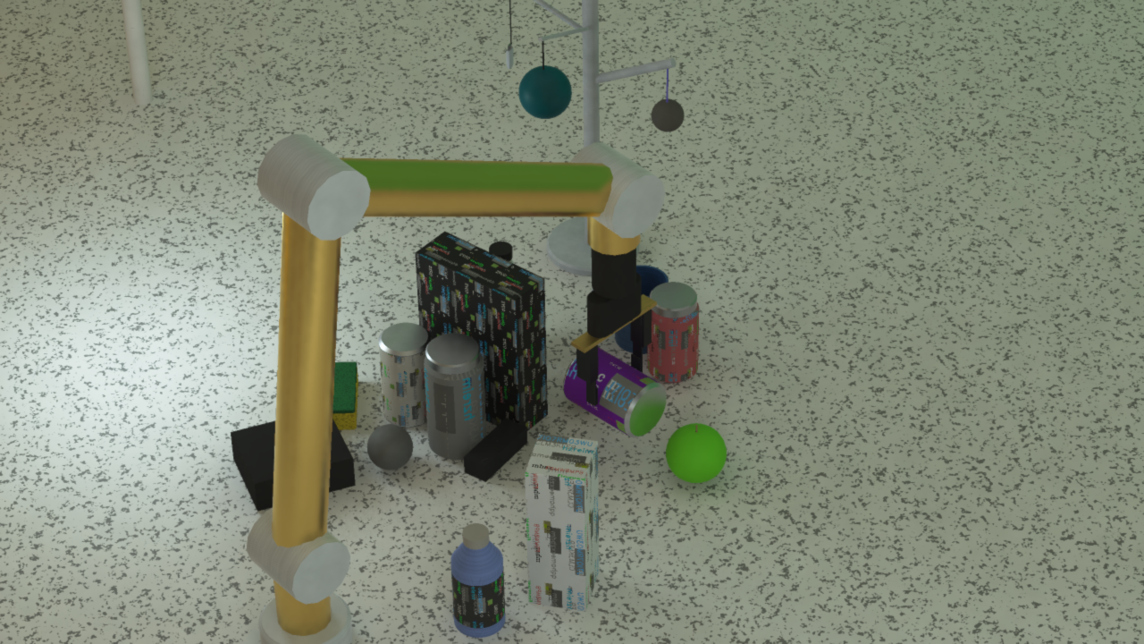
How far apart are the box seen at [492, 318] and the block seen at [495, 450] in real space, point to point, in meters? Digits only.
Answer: 0.16
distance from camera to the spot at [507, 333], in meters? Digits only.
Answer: 3.50
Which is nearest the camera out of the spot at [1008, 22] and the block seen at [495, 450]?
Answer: block seen at [495, 450]
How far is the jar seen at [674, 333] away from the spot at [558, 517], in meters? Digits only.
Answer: 0.43
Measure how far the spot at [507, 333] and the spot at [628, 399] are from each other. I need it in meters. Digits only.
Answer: 0.18
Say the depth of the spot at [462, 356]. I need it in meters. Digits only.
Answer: 3.48
